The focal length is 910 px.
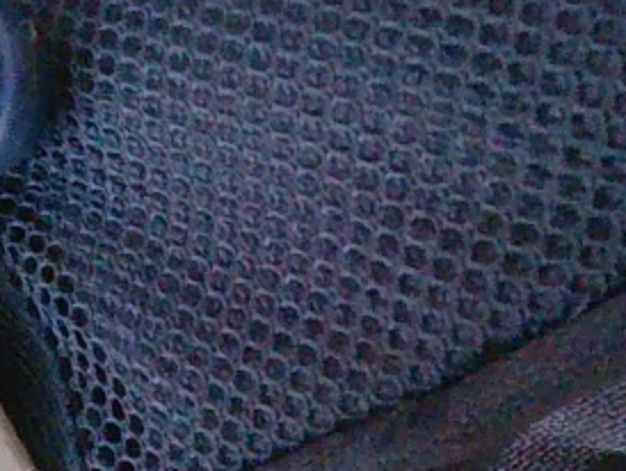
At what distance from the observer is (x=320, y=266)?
7.1cm

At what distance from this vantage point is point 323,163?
7.7 cm

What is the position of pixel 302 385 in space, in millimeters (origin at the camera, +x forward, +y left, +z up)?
(71, 1, -12)

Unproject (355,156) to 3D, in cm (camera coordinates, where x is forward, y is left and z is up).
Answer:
(7.6, -0.4, 0.6)

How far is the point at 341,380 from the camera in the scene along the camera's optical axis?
0.070 m

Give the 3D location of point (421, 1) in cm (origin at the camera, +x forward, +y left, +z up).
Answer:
(7.6, -0.9, 1.9)

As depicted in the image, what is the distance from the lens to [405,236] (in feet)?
0.225

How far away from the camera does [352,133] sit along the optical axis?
0.076 meters

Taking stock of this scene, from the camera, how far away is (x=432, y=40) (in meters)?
0.075

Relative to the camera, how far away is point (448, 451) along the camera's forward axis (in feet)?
0.229

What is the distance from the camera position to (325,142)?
0.076m

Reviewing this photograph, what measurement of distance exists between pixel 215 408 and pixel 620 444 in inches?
1.35

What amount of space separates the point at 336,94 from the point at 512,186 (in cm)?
1.8

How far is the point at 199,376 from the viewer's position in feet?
0.246

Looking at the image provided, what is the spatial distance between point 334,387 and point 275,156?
21 mm
